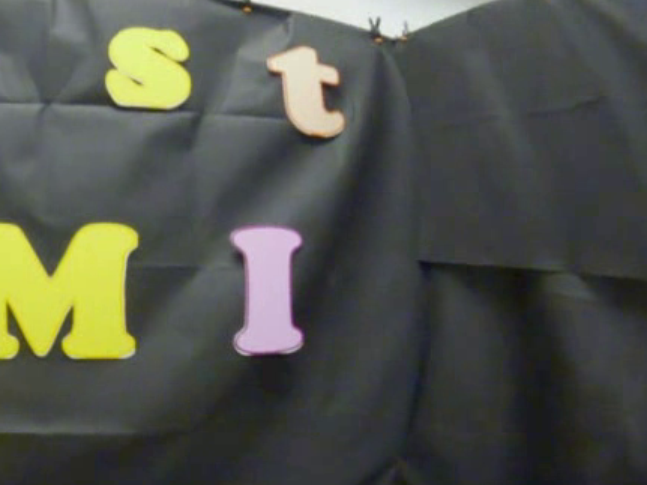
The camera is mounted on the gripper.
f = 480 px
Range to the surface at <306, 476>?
It's about 1.019 m away.

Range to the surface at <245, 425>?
It's about 0.946 m away.

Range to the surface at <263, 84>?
It's about 1.061 m away.

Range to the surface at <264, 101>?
It's about 1.055 m away.

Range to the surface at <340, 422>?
It's about 1.065 m away.

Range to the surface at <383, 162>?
It's about 1.181 m away.

